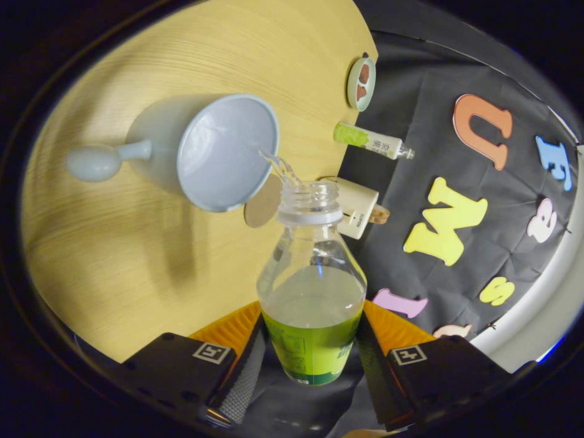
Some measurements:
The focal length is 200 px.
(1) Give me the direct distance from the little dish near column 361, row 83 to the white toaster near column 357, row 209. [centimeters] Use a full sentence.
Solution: As the crow flies, the little dish near column 361, row 83 to the white toaster near column 357, row 209 is 38.1 centimeters.
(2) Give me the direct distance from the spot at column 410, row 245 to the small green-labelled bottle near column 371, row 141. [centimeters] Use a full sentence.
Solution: As the crow flies, the spot at column 410, row 245 to the small green-labelled bottle near column 371, row 141 is 49.0 centimeters.
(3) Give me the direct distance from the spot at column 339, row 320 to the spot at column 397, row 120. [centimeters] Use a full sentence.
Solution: As the crow flies, the spot at column 339, row 320 to the spot at column 397, row 120 is 71.1 centimeters.
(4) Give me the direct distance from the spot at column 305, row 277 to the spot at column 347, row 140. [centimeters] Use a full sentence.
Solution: As the crow flies, the spot at column 305, row 277 to the spot at column 347, row 140 is 43.8 centimeters.
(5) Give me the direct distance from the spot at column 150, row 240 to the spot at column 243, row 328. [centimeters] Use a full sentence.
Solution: As the crow flies, the spot at column 150, row 240 to the spot at column 243, row 328 is 13.4 centimeters.
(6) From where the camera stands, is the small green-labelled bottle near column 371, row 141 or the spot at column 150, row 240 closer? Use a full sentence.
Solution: Of the small green-labelled bottle near column 371, row 141 and the spot at column 150, row 240, the shallower in depth is the spot at column 150, row 240.
